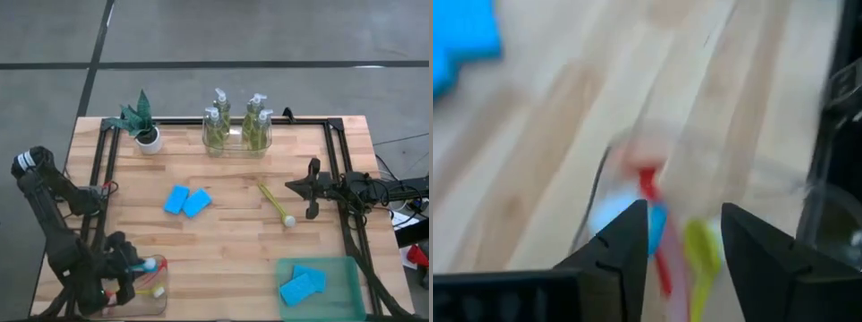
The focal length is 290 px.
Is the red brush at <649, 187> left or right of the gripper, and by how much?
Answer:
Left 2.4 cm.
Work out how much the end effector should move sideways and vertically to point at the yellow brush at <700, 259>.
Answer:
Right 2.4 cm, down 12.1 cm.
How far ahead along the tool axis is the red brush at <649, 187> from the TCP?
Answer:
~15.3 cm.
